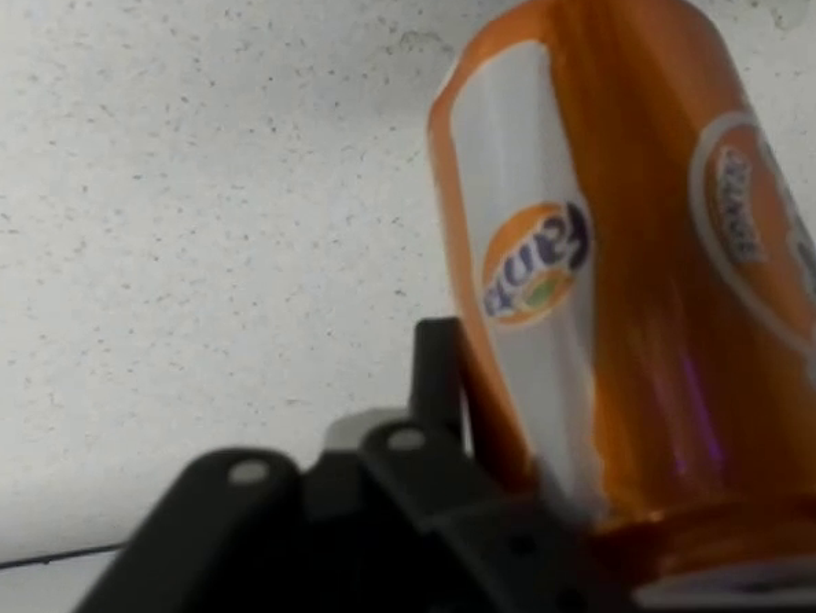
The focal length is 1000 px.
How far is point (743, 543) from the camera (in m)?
0.117
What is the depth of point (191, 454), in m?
0.555
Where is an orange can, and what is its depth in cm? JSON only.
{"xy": [632, 231], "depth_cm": 14.0}
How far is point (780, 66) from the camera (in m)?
0.420
